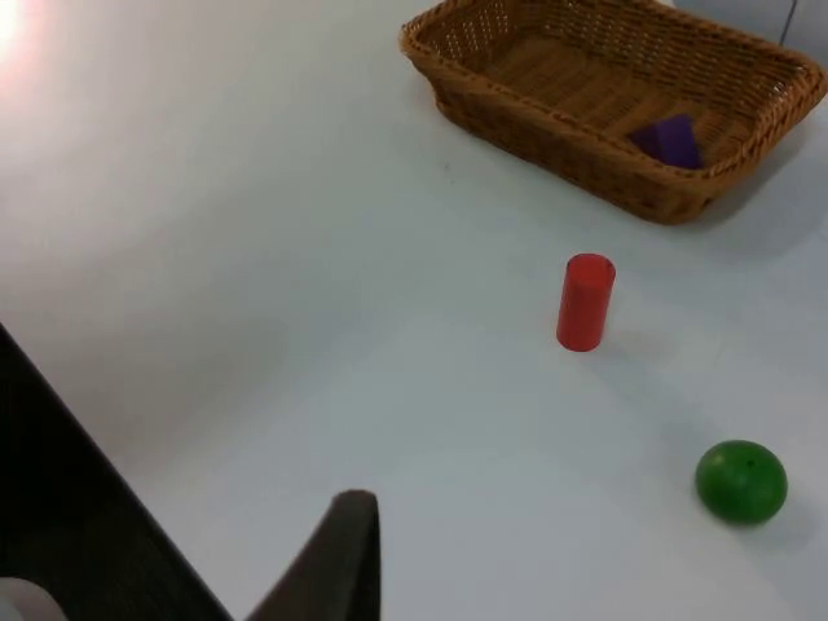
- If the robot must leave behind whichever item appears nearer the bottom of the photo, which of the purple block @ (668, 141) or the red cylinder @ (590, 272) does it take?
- The purple block
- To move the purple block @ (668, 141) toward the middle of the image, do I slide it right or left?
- Left
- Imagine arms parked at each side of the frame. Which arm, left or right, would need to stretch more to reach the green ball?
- Left
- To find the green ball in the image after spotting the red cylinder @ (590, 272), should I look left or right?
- Right
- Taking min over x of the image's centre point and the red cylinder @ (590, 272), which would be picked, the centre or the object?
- The centre
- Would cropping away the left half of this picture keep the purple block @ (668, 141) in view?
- Yes
